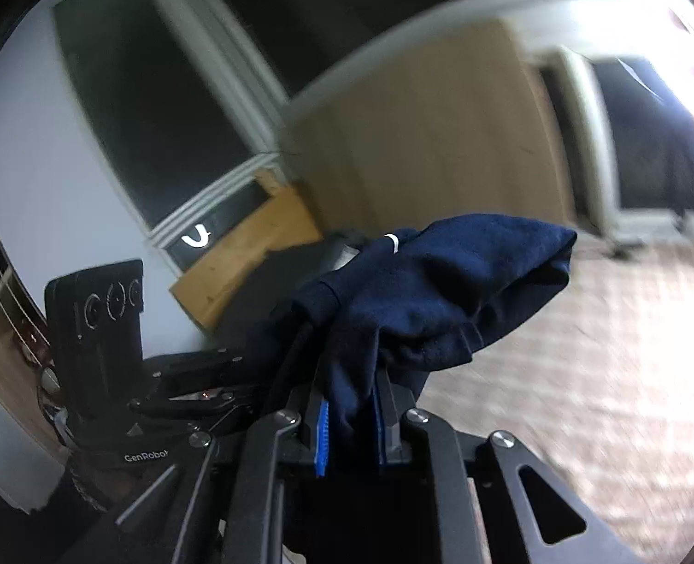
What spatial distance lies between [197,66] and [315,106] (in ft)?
1.484

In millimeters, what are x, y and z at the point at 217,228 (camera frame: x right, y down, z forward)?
(-320, -132, 645)

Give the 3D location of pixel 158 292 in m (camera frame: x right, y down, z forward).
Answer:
(-0.439, 0.021, 0.556)

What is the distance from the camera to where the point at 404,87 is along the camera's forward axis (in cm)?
36.8

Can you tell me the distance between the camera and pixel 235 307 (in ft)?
1.814

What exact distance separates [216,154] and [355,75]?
16.84 inches

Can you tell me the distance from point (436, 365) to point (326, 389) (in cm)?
4.9

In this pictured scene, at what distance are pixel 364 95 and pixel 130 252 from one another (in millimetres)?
595

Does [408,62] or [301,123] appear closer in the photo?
[408,62]

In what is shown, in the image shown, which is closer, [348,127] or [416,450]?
[416,450]

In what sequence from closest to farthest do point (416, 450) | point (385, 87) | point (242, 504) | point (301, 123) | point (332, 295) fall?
point (242, 504), point (416, 450), point (332, 295), point (385, 87), point (301, 123)

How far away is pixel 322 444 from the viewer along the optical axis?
0.069 m

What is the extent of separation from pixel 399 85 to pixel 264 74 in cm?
44.4

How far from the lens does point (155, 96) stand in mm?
514

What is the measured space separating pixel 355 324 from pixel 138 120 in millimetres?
807

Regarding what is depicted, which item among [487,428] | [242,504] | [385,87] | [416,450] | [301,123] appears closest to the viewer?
[242,504]

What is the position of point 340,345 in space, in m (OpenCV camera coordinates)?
(-0.002, 0.022, 0.096)

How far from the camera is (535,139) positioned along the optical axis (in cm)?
30.2

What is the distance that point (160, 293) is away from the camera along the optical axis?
55.8cm

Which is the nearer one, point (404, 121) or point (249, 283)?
point (404, 121)

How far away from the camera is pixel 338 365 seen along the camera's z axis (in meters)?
0.094

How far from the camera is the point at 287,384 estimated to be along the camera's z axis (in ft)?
0.361

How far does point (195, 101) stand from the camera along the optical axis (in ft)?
1.928
